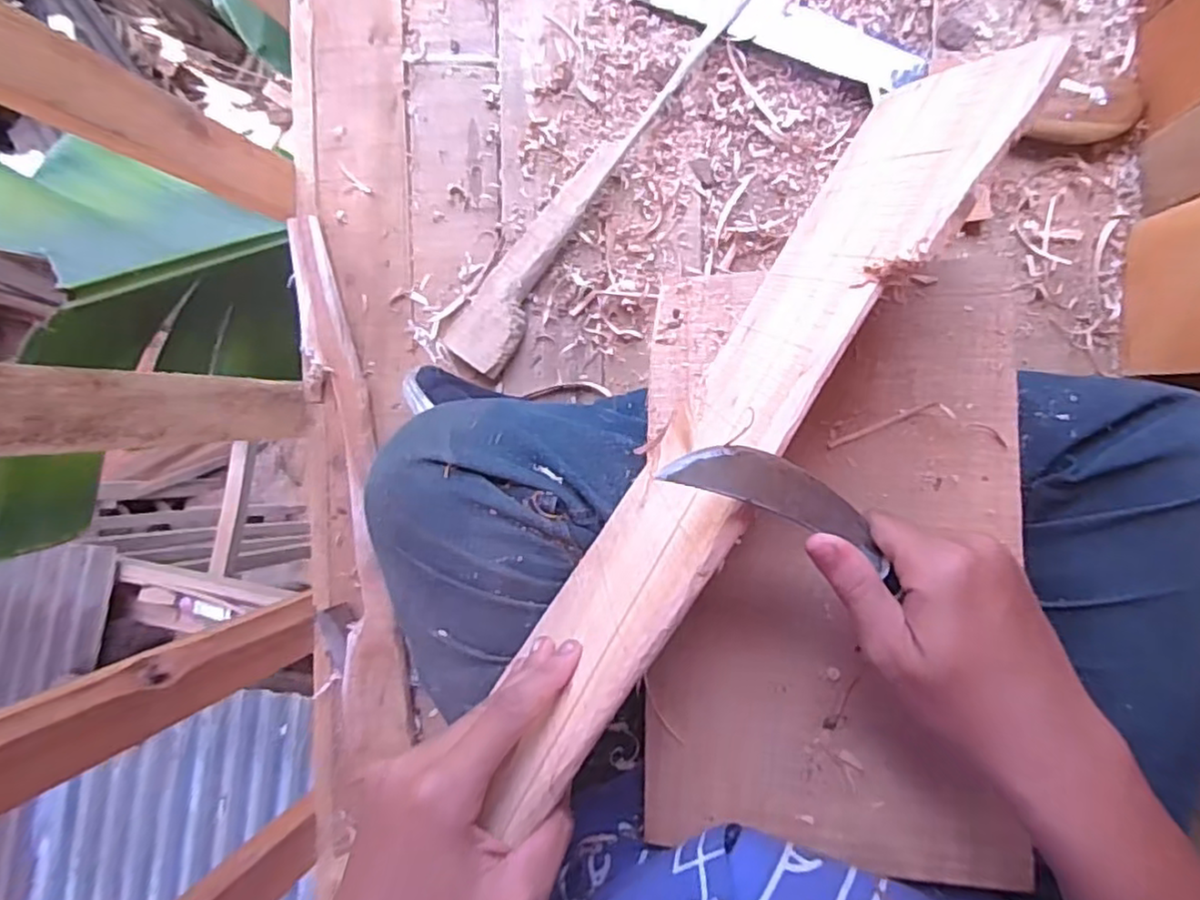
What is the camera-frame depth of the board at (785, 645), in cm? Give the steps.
Edge pixels: (941, 259), (960, 884)
Real size across the line of sight ≈ 34.6 cm
Size in the image = sqrt((960 - 941)^2 + (884 - 259)^2) = 625 px
Focal length ≈ 670 px
Distance = focal length * real size / size in the image = 670 * 34.6 / 625 = 37.1 cm
